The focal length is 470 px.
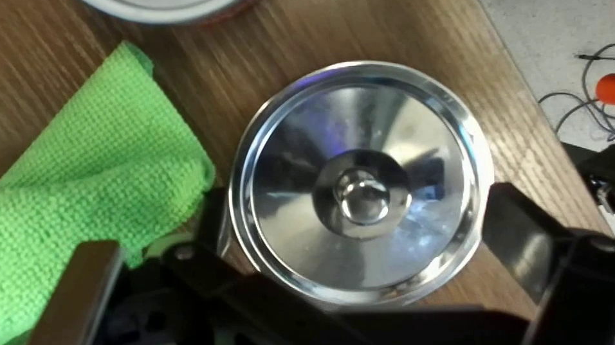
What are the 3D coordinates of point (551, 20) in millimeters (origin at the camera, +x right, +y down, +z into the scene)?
(461, -289, 913)

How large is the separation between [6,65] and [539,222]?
0.186m

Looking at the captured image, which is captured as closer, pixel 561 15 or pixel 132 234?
pixel 132 234

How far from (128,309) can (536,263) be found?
0.107 metres

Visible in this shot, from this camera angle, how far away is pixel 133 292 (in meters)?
0.103

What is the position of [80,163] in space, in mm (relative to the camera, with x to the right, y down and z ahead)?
(-77, -3, 156)

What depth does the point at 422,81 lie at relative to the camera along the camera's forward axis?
0.556ft

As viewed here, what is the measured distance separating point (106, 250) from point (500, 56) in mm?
151

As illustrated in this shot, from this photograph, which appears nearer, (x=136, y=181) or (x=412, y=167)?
(x=136, y=181)

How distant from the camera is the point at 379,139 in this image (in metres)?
0.171

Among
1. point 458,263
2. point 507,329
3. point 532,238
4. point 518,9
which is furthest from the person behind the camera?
point 518,9

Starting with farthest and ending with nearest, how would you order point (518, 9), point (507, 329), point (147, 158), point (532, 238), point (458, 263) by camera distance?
point (518, 9) > point (458, 263) > point (147, 158) > point (532, 238) > point (507, 329)

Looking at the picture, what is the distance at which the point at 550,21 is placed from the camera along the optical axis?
913mm

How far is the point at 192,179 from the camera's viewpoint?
0.155 metres

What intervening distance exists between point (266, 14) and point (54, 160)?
0.089 metres

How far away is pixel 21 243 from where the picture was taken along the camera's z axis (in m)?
0.138

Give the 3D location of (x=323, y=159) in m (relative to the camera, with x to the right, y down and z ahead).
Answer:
(0.005, -0.005, 0.171)

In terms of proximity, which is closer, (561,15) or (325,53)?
(325,53)

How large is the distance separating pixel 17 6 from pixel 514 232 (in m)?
0.184

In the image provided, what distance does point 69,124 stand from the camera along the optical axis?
0.156 m

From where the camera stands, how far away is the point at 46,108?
17.2cm

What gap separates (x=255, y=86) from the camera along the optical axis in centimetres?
17.4
